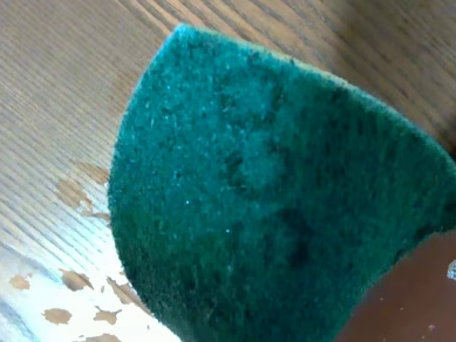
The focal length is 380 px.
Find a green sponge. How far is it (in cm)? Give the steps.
Location: (281, 186)
Endpoints: (148, 305), (362, 92)
Size in pixels = sqrt((362 - 148)^2 + (305 - 92)^2) = 302 px
Actual size ≈ 5.5 cm
Depth = focal length * actual size / size in pixels = 380 * 5.5 / 302 = 6.9 cm
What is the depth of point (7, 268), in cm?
28.7
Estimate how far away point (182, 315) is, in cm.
6.9
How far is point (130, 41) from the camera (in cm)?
25.5
